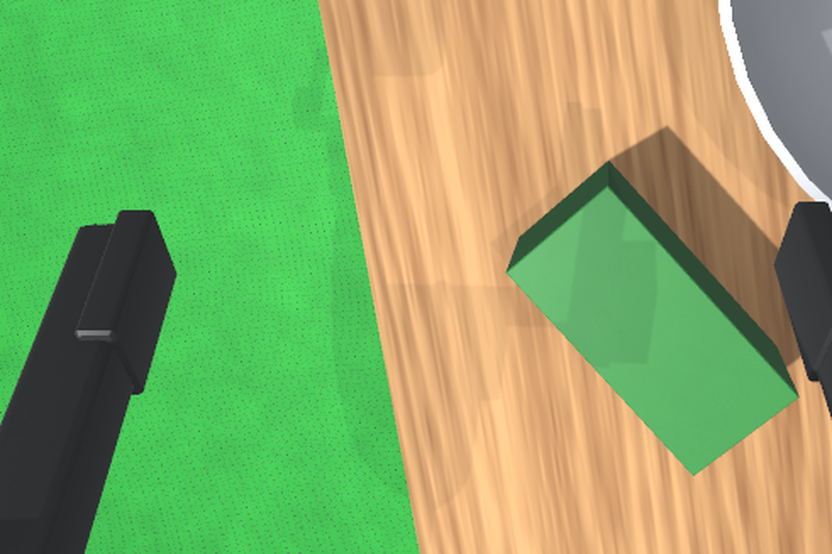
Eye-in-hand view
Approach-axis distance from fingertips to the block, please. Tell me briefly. Roughly 7.3 cm.
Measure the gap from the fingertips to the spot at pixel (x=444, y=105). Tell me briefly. 18.3 cm from the fingertips.
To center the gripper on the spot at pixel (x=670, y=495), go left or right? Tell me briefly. Right!
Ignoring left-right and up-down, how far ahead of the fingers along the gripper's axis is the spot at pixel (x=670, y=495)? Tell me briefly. About 5.8 cm, forward only.
